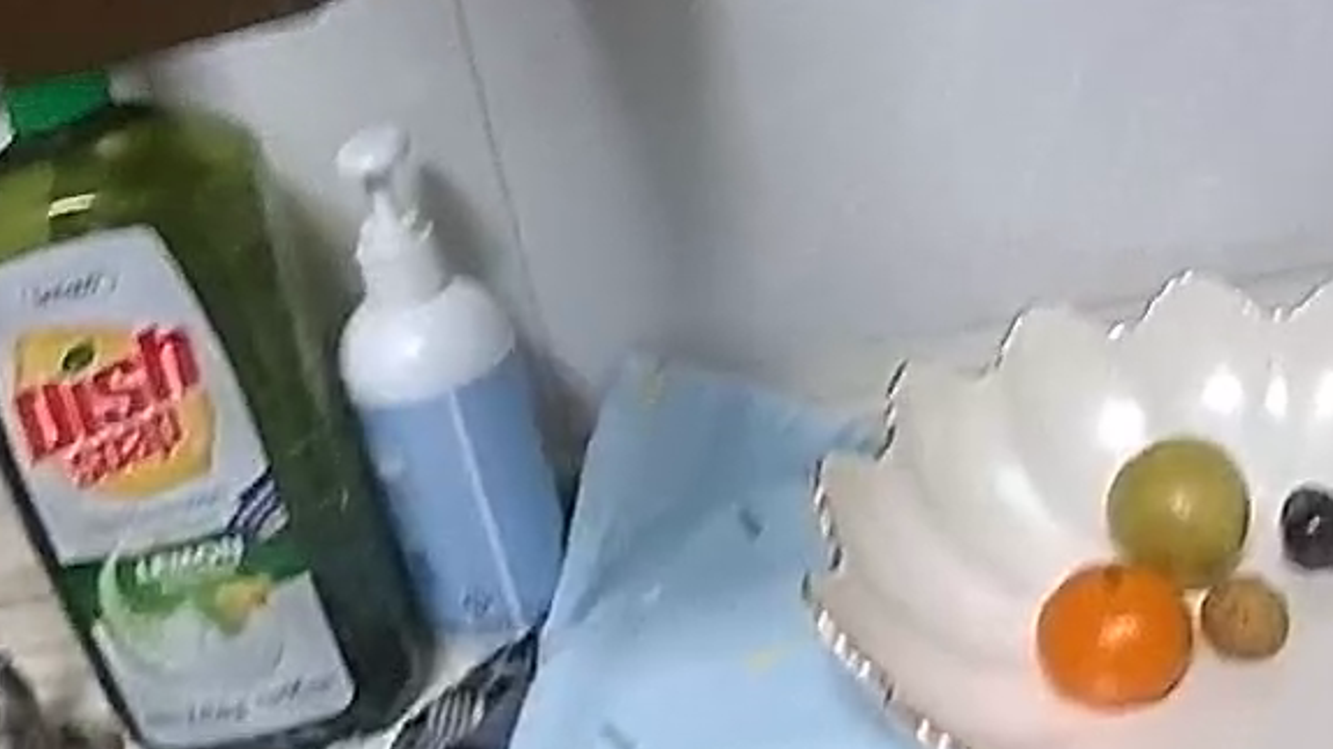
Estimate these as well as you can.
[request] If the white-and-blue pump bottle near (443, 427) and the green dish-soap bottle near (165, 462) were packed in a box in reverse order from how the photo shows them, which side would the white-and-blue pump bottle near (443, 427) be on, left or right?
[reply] left
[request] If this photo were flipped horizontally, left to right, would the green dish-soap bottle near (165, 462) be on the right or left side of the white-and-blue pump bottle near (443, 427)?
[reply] right
